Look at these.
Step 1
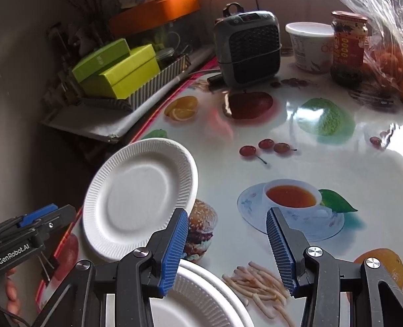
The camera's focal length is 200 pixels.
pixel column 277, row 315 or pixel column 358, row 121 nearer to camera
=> Pixel column 277, row 315.
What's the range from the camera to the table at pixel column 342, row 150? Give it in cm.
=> About 20.1 centimetres.
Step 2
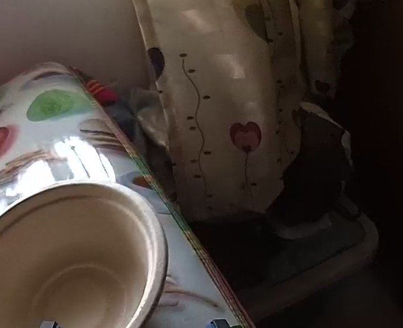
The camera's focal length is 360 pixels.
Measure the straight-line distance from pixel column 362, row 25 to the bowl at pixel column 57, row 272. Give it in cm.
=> About 79.4 centimetres.
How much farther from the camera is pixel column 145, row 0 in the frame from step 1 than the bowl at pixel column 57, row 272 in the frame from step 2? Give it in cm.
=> 20.5 centimetres.
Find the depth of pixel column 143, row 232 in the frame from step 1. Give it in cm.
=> About 21.2 centimetres.
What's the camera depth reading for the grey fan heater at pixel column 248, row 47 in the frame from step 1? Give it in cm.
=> About 28.1 centimetres.
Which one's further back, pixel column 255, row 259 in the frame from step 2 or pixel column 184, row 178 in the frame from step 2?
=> Pixel column 255, row 259 in the frame from step 2.
